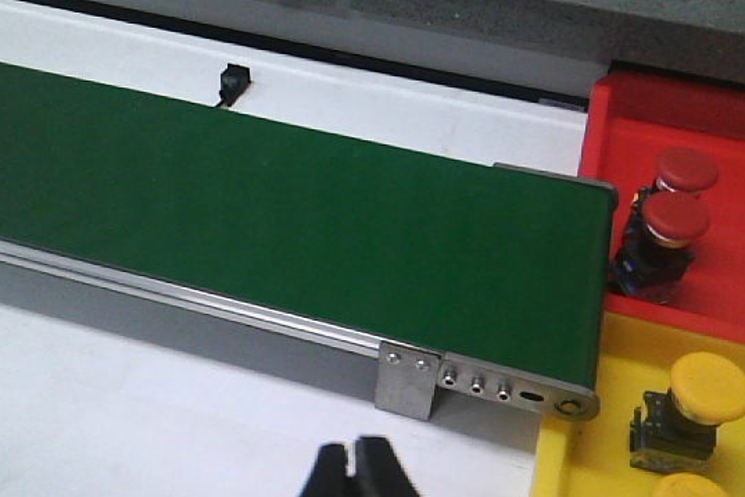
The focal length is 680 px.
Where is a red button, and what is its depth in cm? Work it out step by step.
Pixel: (687, 170)
Opposite edges: (656, 169), (716, 169)
Apparent size = 716 - 656 = 60 px
Actual size ~ 3.6 cm
Depth = focal length * actual size / apparent size = 680 * 3.6 / 60 = 40.8 cm
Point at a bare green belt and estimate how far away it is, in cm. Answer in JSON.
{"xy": [347, 243], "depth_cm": 39.7}
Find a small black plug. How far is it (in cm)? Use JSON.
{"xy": [236, 77], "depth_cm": 59.9}
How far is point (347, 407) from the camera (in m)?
0.410
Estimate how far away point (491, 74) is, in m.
0.595
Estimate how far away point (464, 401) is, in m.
0.414
